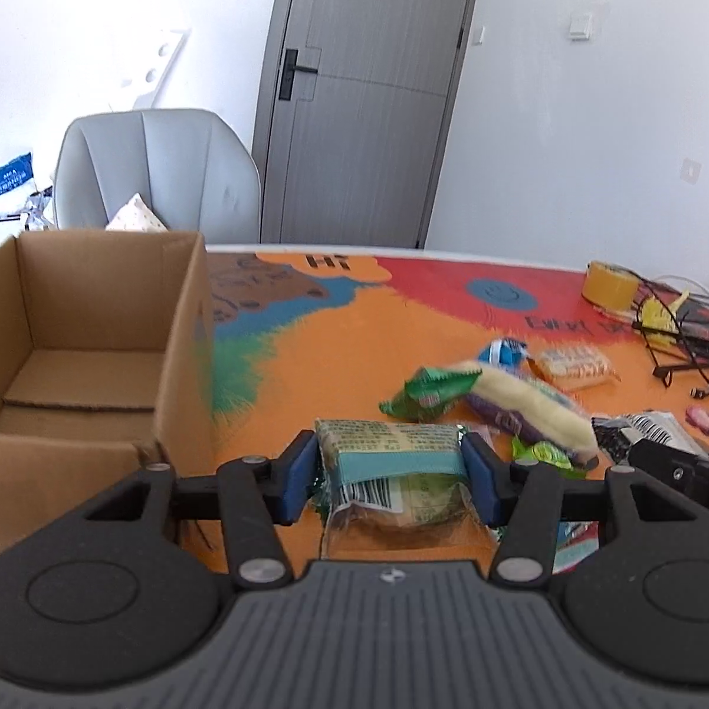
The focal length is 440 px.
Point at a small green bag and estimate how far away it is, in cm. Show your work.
Position in the image: (431, 393)
Edge pixels: (415, 373), (447, 410)
Apparent size = sqrt((447 - 415)**2 + (410 - 373)**2) = 49 px
Real size ~ 3.2 cm
Depth = focal length * real size / apparent size = 440 * 3.2 / 49 = 28.7 cm
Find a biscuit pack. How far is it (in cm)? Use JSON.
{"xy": [573, 364], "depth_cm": 35.0}
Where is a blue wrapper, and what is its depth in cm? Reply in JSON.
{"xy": [503, 351], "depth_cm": 34.2}
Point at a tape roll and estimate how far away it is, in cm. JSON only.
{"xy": [609, 291], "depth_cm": 54.1}
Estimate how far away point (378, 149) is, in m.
1.80
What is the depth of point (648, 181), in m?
0.86
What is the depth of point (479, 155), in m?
1.59
